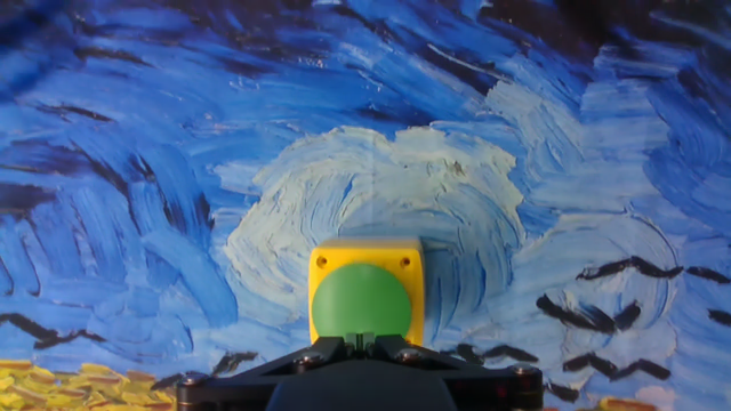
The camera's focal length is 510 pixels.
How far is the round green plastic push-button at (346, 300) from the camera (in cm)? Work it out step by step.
True span ≈ 5.5 cm
Edge pixels: (313, 300), (408, 300)
Apparent span = 408 - 313 = 95 px
Distance = focal length * true span / apparent span = 510 * 5.5 / 95 = 29.5 cm
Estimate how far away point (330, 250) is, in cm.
32.0
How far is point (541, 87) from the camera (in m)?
0.36
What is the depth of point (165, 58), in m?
0.39
